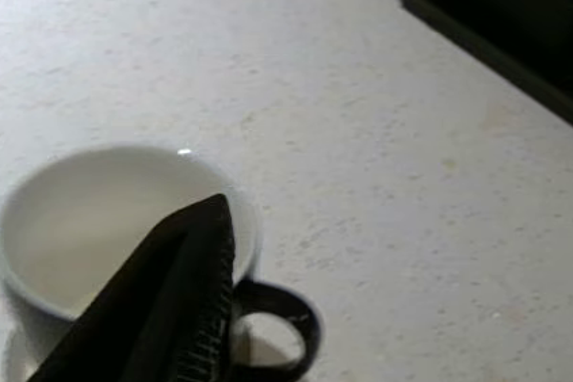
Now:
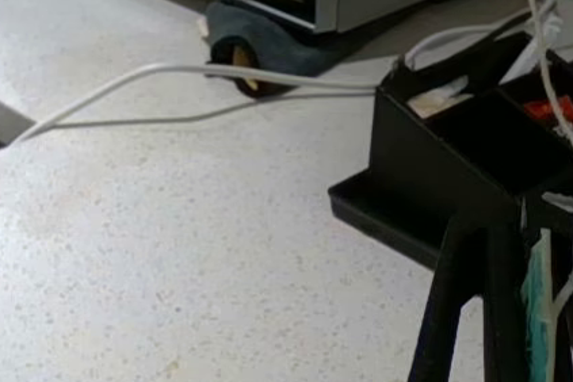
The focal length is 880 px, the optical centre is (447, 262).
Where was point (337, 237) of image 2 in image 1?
[403, 27]
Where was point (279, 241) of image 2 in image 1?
[348, 24]
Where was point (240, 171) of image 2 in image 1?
out of view
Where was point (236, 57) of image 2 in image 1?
out of view
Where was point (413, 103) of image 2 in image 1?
out of view
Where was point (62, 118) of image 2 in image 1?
out of view
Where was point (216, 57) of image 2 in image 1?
out of view
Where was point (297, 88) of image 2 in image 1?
out of view
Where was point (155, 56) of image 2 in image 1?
out of view
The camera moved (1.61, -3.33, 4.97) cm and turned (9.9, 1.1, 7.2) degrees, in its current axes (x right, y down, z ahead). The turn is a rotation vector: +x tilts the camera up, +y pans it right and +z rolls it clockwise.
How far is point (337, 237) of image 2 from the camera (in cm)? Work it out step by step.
Same point in image 1: (403, 27)
Lens distortion: small
Corrected for the turn = (403, 27) rotated by (-9.9, -1.1, -7.2) degrees = (369, 192)
Parallax in y = 192 − 237 = -45 px
Pixels from centre = 192 − 262 = -70 px
Depth = (focal length × move down − pixels from centre × move ahead) / parallax = (880 × (-3.33) − (-70) × 4.97) / (-45) = (-2930.4 − (-347.9)) / (-45) = -2582.5 / (-45) = 57.4 cm
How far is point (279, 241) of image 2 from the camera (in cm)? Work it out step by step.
Same point in image 1: (348, 24)
Lens distortion: small
Corrected for the turn = (348, 24) rotated by (-9.9, -1.1, -7.2) degrees = (315, 195)
Parallax in y = 195 − 241 = -46 px
Pixels from centre = 195 − 262 = -67 px
Depth = (focal length × move down − pixels from centre × move ahead) / parallax = (880 × (-3.33) − (-67) × 4.97) / (-46) = (-2930.4 − (-332.99)) / (-46) = -2597.41 / (-46) = 56.5 cm
